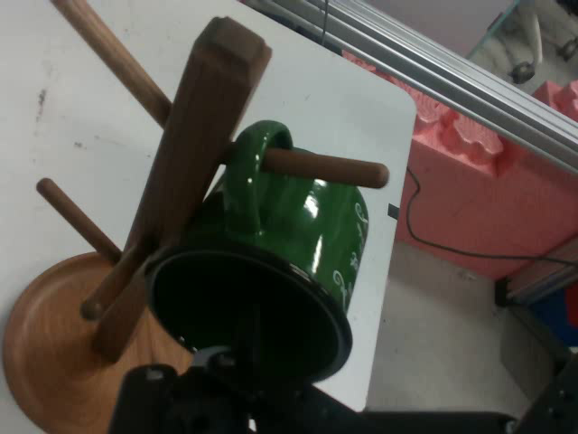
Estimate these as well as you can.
nearest pick (the spot at x=169, y=177, the spot at x=25, y=365)	the spot at x=169, y=177
depth to the spot at x=399, y=363	118.4 cm
the spot at x=275, y=49 or the spot at x=456, y=74 in front	the spot at x=275, y=49
